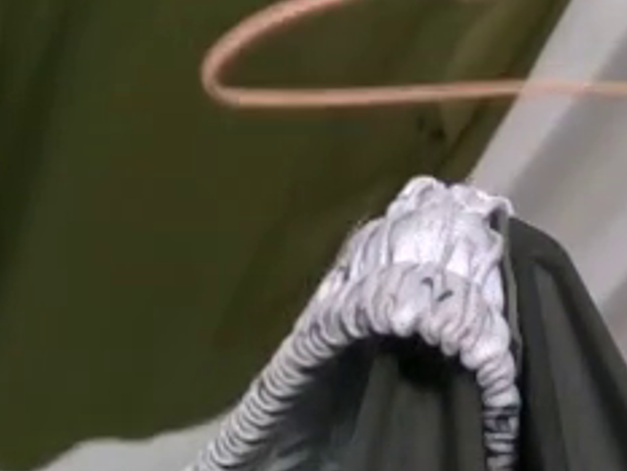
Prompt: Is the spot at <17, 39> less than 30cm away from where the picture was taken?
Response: Nope

